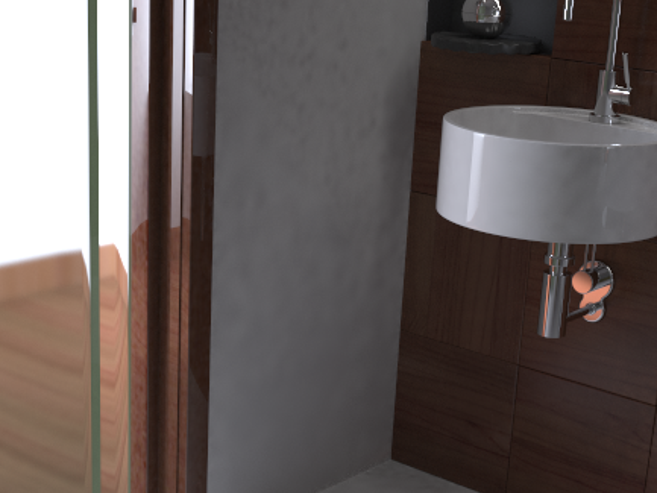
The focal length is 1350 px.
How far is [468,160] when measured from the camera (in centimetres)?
233

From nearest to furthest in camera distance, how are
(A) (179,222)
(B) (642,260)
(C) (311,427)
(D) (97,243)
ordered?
(D) (97,243)
(A) (179,222)
(B) (642,260)
(C) (311,427)

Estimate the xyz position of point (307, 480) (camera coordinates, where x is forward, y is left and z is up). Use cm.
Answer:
(286, 5, -50)

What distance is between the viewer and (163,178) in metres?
2.45

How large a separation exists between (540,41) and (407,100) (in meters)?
0.31

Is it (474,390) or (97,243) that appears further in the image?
(474,390)

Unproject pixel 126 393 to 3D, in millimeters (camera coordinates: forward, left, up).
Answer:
(1335, 202, -147)

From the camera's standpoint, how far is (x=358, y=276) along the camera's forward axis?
2.86 meters

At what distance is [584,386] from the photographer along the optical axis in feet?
8.96

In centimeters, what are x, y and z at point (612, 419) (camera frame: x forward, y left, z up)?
(270, -57, -35)

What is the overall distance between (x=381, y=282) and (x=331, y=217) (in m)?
0.25

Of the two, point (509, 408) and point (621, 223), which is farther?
point (509, 408)

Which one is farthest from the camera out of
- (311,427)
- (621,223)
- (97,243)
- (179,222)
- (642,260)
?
(311,427)

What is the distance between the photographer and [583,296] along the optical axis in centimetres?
269

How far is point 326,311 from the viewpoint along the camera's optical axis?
110 inches

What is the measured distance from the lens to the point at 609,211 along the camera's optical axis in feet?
7.46

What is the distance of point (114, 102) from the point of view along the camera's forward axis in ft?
4.10

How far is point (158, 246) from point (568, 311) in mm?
781

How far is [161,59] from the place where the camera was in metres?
2.40

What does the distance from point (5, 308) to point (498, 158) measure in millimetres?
1247

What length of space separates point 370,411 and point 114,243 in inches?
70.0

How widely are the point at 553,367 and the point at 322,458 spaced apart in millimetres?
533

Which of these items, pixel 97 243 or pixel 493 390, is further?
pixel 493 390
